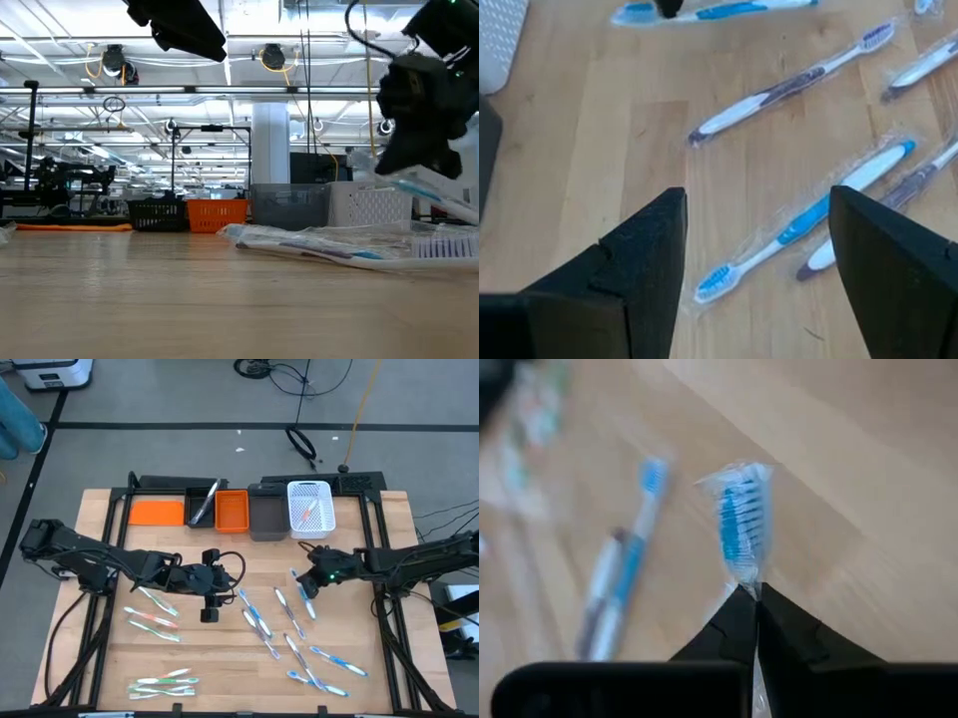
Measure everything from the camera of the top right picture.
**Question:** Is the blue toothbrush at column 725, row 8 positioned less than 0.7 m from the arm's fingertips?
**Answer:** Yes

